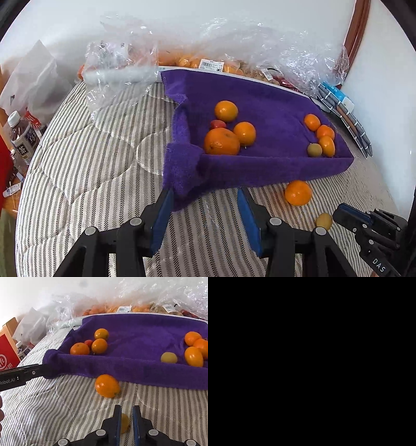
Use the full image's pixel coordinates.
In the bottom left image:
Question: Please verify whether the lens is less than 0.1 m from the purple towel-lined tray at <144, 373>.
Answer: No.

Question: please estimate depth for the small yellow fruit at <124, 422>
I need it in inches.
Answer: ~5.2 in.

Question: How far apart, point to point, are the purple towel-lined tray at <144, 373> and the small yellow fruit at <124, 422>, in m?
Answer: ~0.075 m.

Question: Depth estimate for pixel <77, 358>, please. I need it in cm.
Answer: ~21.4 cm.

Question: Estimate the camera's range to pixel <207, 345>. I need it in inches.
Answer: ~6.3 in.

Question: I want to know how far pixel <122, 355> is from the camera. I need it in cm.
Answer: ~23.8 cm.

